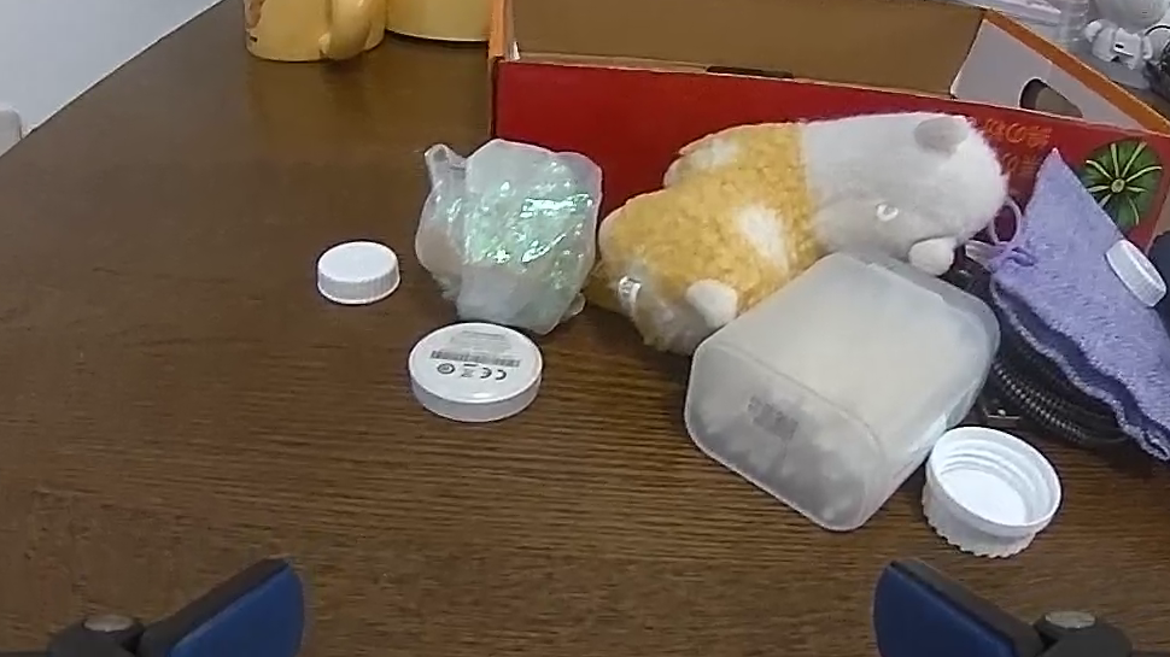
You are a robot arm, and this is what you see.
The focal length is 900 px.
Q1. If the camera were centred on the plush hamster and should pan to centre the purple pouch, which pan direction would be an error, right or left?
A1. Left.

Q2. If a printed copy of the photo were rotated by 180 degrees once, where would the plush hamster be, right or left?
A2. Left.

